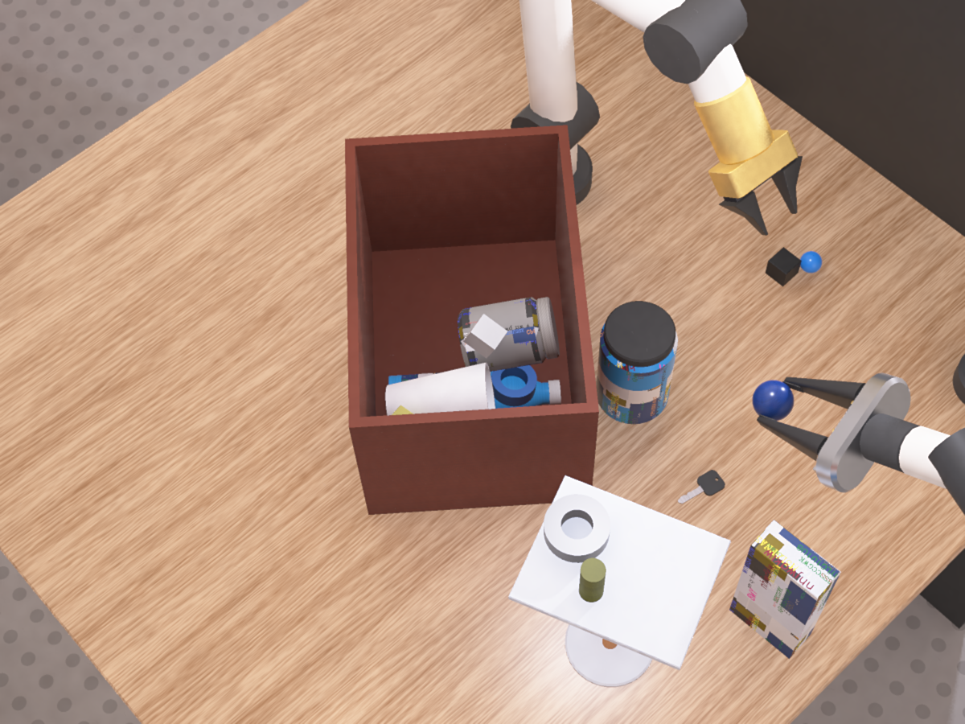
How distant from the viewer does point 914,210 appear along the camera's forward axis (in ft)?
6.287

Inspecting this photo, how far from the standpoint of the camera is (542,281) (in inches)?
73.74

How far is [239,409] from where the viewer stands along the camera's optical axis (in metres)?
1.795

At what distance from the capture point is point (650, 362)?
1.646 meters

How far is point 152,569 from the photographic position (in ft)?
5.556

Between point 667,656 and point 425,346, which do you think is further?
point 425,346

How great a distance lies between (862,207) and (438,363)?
59.4 centimetres

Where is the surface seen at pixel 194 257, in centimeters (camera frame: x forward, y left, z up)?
(190.9, 37.3, 13.6)

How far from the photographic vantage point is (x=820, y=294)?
1.855 metres

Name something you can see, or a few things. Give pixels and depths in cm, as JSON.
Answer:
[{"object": "block", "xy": [782, 266], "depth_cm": 184.3}]

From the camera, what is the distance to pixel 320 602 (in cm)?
166.8

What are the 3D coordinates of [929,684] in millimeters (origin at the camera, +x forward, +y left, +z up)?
(2518, -762, -549)

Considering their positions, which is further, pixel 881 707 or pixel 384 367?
pixel 881 707

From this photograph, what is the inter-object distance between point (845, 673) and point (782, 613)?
3.495 ft

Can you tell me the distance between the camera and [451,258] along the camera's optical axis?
189.4 centimetres

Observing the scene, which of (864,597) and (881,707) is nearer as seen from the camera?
(864,597)

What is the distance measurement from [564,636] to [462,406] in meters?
0.280

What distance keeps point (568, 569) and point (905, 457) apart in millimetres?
337
